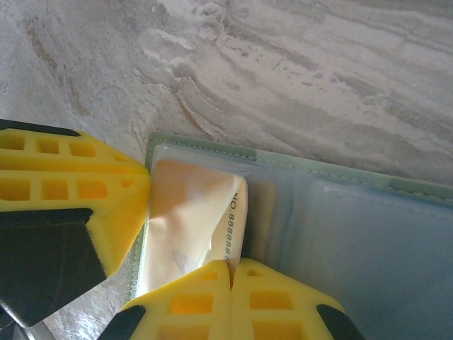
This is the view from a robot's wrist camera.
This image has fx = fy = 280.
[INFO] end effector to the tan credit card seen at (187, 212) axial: 20 millimetres
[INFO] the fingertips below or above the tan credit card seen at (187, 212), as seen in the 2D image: below
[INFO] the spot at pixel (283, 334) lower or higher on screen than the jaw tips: lower
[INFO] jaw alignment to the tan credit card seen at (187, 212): left: 16 millimetres, up: 12 millimetres
